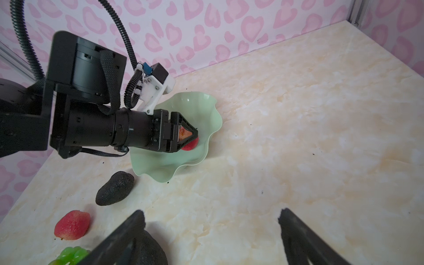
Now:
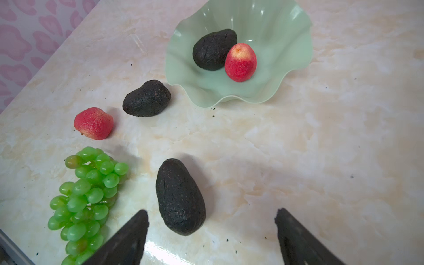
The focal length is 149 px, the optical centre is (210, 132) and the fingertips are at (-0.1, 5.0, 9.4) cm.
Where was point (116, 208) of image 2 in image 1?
out of view
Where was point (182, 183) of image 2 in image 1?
[143, 247]
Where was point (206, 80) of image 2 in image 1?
[167, 158]
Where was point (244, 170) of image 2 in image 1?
[194, 218]
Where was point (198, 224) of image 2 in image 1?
out of view
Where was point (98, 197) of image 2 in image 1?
out of view
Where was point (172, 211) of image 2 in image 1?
out of view
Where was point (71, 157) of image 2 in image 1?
[51, 263]
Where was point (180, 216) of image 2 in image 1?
out of view
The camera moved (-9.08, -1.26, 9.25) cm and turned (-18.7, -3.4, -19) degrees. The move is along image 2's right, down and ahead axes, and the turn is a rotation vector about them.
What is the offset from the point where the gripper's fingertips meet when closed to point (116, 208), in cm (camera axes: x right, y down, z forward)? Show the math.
In image 1: out of view, so can't triangulate
Depth ≈ 23.2 cm
Right of the camera ≈ -14.8 cm
Down from the camera ≈ 11.1 cm
From the fingertips = (right, down, depth) − fingertips = (-14.8, 11.1, 23.2) − (-0.1, 5.0, 9.4) = (-14.7, 6.1, 13.8) cm
Is that point where the fingertips would close? no
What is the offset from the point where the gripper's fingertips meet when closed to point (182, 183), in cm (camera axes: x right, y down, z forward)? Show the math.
In image 1: (143, 247)
Lens distortion: small
Corrected for the turn = (143, 247) rotated by (18.7, 3.4, 19) degrees = (141, 161)
Shift in x = 141 − 182 = -41 px
Pixels from centre = 141 − 210 = -69 px
Depth = (focal length × move right − pixels from centre × move ahead) ÷ shift = (149 × (-9.08) − (-69) × 9.25) ÷ (-41) = (-1352.92 − (-638.25)) ÷ (-41) = -714.67 ÷ (-41) = 17.4 cm
Right of the camera ≈ -3.2 cm
Down from the camera ≈ 5.6 cm
From the fingertips = (right, down, depth) − fingertips = (-3.2, 5.6, 17.4) − (-0.1, 5.0, 9.4) = (-3.1, 0.6, 8.0) cm
Is that point where the fingertips would close? no
